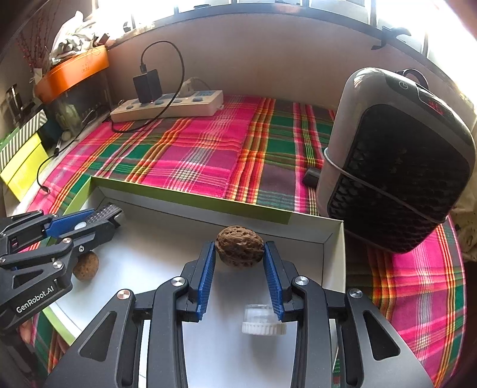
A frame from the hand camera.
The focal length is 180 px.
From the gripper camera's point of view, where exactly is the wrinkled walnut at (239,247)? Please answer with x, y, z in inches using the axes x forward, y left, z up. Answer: 4.2, 0.0, -1.1
